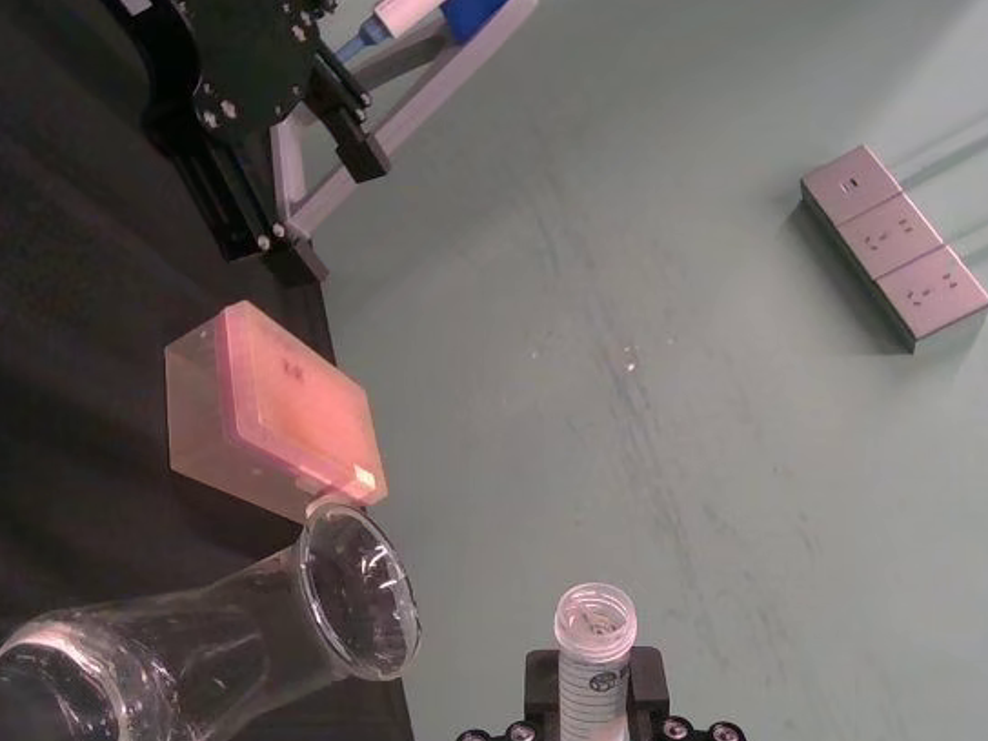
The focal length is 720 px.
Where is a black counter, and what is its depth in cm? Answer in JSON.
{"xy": [73, 292], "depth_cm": 33.7}
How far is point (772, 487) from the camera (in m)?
0.780
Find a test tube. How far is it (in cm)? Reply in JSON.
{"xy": [594, 641], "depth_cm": 14.8}
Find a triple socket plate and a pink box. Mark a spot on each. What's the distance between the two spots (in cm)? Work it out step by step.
Triple socket plate: at (894, 248), depth ≈ 79.8 cm
Pink box: at (273, 414), depth ≈ 35.3 cm
Difference in the image plane ≈ 54.8 cm
Depth difference = 79.8 − 35.3 = 44.5 cm
Distance = √(difference in the image plane² + depth difference²) = √(54.8² + 44.5²) = 70.6 cm
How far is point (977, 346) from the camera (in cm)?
76.1
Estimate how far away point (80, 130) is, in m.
0.397
